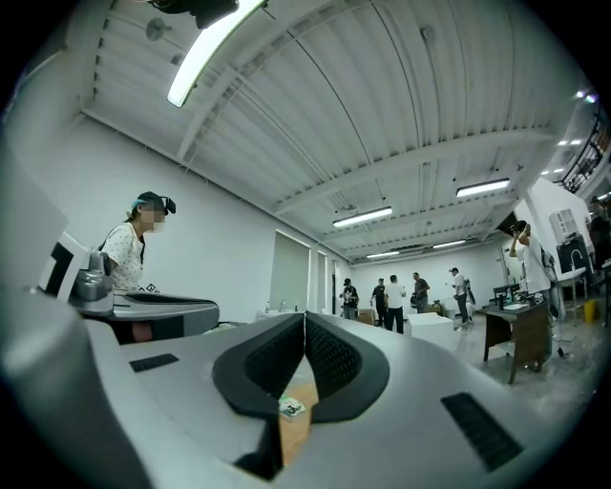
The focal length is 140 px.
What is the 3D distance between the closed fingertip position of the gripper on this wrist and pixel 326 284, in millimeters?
4842

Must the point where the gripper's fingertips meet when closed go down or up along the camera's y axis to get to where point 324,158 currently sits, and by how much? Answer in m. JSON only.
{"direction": "up", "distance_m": 1.258}

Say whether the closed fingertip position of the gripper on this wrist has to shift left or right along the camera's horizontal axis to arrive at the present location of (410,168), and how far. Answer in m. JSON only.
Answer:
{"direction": "right", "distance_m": 1.658}

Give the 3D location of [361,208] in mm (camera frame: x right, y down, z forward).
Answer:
(1266, -768, 2912)

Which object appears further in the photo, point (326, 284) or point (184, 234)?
point (326, 284)

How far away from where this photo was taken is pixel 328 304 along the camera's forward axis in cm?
456.0

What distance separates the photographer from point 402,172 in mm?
1856

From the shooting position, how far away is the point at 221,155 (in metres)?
1.72

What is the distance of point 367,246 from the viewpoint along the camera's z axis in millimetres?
4905

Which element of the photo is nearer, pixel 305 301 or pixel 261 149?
pixel 261 149

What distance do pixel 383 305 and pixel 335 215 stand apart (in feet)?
11.46

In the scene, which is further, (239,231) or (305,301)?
(305,301)

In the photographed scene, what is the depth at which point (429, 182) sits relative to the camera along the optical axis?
6.343ft

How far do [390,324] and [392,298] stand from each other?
684mm

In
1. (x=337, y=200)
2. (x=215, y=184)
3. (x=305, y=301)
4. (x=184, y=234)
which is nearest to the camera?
(x=184, y=234)

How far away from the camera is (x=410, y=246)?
14.829 ft

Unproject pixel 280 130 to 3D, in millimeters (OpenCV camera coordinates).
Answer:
(-261, -1357, 1440)

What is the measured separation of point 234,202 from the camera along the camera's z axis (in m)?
2.39

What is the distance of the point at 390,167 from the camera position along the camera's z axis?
161.9 centimetres

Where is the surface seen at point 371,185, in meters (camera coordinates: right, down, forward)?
(1.193, -1.008, 2.230)

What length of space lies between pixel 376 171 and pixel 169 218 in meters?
2.87

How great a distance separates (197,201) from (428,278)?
6785 millimetres

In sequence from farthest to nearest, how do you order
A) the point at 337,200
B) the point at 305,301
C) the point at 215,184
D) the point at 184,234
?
the point at 305,301, the point at 337,200, the point at 215,184, the point at 184,234

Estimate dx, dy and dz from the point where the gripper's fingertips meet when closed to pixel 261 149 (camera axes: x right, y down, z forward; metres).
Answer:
(-0.544, -1.329, 1.584)

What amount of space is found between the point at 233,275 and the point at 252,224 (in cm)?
102.4

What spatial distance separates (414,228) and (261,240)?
412.4cm

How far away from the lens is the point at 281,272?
3134 millimetres
